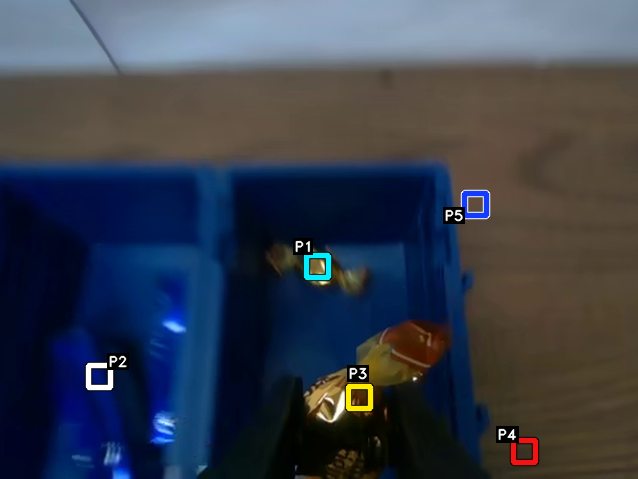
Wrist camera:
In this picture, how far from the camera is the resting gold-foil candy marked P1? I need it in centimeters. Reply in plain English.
The distance between the camera and the resting gold-foil candy marked P1 comes out to 24.6 cm.

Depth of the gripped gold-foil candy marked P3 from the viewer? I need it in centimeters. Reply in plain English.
The estimated depth of the gripped gold-foil candy marked P3 from the camera is 8.1 cm.

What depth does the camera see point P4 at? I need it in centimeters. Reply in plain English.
From the look of it, point P4 is 21.7 cm from the camera.

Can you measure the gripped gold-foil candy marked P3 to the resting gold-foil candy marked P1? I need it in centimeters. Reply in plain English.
Measured in 3D, the distance from the gripped gold-foil candy marked P3 to the resting gold-foil candy marked P1 is 16.6 cm.

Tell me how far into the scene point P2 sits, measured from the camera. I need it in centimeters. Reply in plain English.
Point P2 has a depth from the camera of 20.0 cm.

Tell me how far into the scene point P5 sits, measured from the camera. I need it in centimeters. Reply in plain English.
The distance between the camera and point P5 comes out to 27.3 cm.

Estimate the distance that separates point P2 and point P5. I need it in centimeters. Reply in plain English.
The real-world distance between point P2 and point P5 is approximately 22.6 cm.

